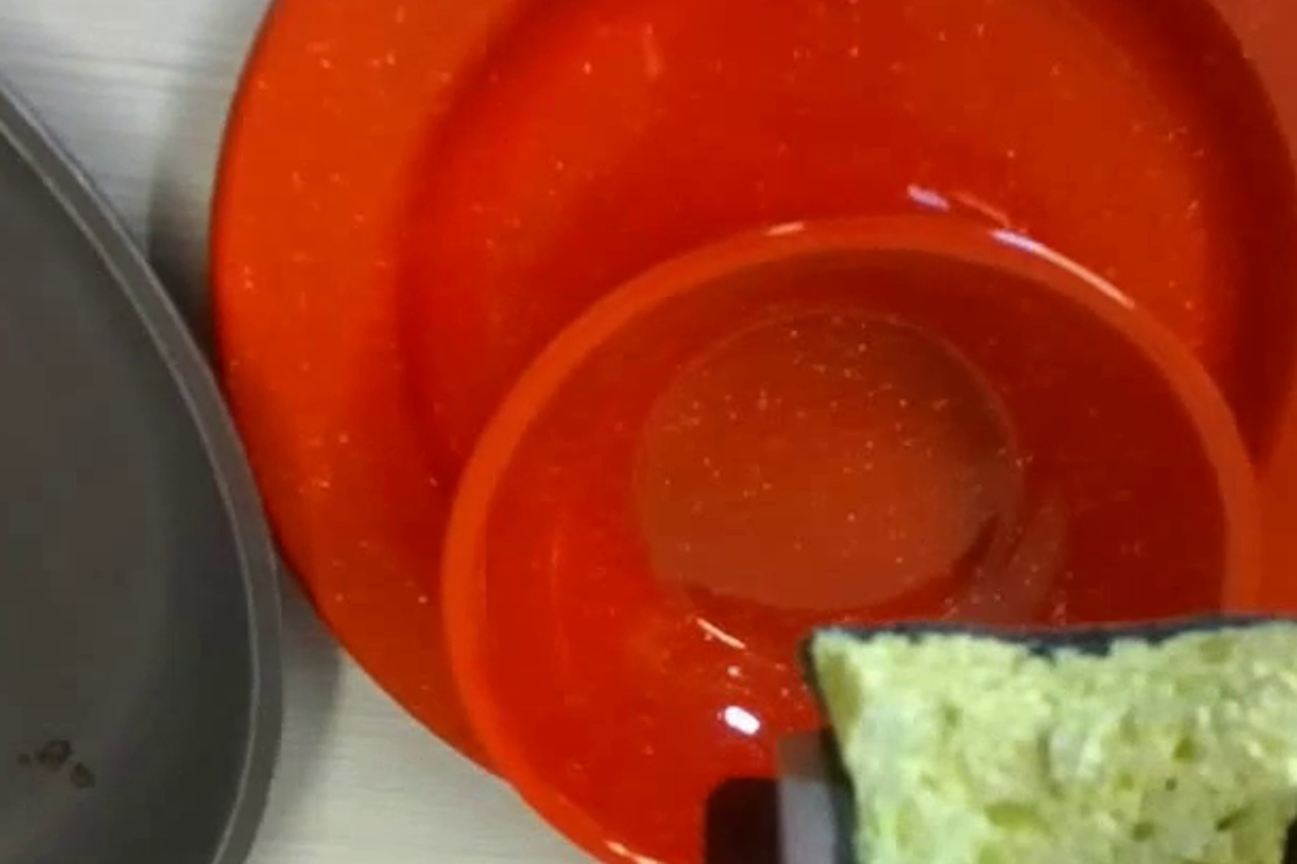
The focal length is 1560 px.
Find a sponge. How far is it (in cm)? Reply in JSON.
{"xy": [1076, 769], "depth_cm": 15.5}
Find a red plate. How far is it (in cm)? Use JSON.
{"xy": [583, 75], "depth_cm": 31.1}
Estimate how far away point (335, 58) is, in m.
0.30
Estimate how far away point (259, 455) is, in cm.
33.7
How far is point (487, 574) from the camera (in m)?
0.31
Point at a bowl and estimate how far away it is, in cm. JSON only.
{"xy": [869, 423], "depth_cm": 34.8}
